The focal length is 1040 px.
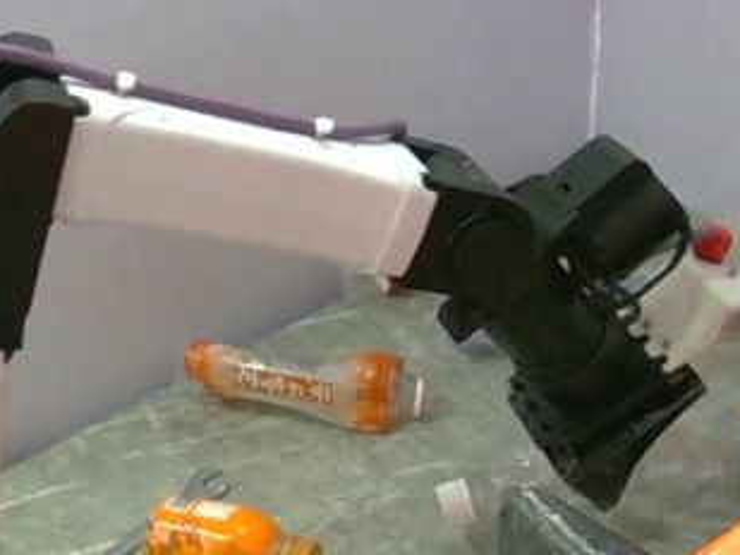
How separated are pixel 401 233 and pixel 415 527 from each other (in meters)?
0.305

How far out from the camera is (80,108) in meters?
0.421

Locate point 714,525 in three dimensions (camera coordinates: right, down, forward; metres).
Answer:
(0.227, 0.165, 0.701)

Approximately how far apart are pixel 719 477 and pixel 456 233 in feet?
1.091

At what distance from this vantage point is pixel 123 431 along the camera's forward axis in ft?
2.883

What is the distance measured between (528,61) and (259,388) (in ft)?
1.394

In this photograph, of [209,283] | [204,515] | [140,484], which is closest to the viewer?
[204,515]

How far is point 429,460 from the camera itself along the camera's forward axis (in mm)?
791

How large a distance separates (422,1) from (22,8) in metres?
0.351

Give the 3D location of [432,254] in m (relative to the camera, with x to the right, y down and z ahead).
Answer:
(0.029, -0.010, 0.523)

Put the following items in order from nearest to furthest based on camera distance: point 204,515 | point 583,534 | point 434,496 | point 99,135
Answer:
point 583,534 < point 99,135 < point 204,515 < point 434,496

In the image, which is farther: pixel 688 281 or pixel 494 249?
pixel 688 281

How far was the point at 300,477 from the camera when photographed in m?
0.800

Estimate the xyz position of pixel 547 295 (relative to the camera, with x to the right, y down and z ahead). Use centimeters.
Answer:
(9.2, 1.1, 56.6)

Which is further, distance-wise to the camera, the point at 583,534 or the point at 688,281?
the point at 688,281

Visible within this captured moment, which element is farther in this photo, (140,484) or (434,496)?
(140,484)

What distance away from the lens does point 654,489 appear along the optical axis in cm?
73.6

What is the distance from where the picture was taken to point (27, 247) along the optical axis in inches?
17.06

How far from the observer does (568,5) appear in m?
1.025

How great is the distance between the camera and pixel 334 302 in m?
1.004

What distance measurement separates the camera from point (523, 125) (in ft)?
3.471

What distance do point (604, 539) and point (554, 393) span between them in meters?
0.512

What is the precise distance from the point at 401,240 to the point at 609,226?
0.124m
